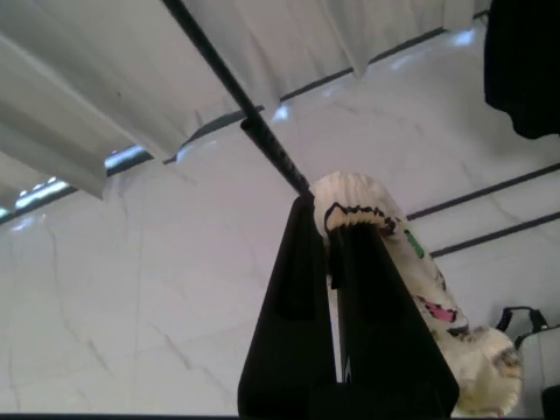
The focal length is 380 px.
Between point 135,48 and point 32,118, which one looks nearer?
point 135,48

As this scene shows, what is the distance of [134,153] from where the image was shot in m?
1.819

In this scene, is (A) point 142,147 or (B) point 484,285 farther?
(A) point 142,147

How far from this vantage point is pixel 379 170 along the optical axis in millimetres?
1313

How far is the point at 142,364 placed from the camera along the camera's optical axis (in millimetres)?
1375

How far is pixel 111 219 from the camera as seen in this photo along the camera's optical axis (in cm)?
177.4

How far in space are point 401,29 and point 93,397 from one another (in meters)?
1.795

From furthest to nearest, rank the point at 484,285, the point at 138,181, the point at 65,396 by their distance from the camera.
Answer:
the point at 138,181 > the point at 65,396 > the point at 484,285

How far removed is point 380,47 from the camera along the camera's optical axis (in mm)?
1476

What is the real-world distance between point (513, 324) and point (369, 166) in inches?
25.99

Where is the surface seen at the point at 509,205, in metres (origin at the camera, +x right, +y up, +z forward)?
(0.679, 0.012, 1.095)

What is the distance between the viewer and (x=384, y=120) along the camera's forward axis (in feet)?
4.581

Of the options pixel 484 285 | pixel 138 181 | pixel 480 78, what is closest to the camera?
pixel 484 285

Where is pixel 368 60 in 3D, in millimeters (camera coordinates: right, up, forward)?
(352, 595, 1496)

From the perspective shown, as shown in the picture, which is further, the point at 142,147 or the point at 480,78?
the point at 142,147

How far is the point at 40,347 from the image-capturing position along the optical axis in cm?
162.2

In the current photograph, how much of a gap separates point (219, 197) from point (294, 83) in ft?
1.869

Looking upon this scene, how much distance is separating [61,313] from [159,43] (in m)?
1.196

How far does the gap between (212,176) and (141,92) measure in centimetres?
43.7

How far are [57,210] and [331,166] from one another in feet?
4.748

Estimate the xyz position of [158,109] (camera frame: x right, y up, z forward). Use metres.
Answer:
(-0.514, 0.428, 1.626)

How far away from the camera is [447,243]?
112.5 centimetres

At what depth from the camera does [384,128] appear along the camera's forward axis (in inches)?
54.41
